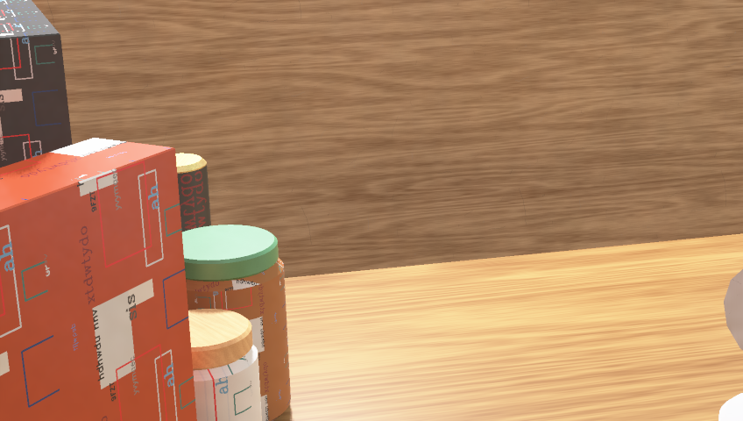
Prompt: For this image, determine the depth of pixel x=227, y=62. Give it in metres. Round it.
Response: Relative to the camera, pixel x=227, y=62 sits at a depth of 1.3 meters.

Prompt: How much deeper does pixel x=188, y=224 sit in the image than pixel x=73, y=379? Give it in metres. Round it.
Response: Along the optical axis, pixel x=188, y=224 is offset behind pixel x=73, y=379 by 0.4 meters.

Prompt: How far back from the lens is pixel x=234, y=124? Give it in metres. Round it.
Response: The depth of pixel x=234, y=124 is 1.3 meters.

